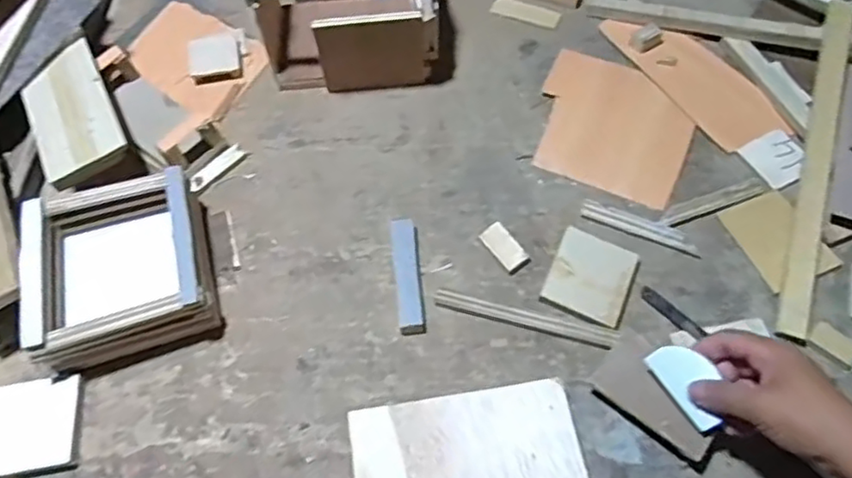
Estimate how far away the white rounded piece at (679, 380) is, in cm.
48.8
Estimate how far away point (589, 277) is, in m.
0.58
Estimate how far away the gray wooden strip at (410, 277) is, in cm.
59.9
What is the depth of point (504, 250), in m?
0.61
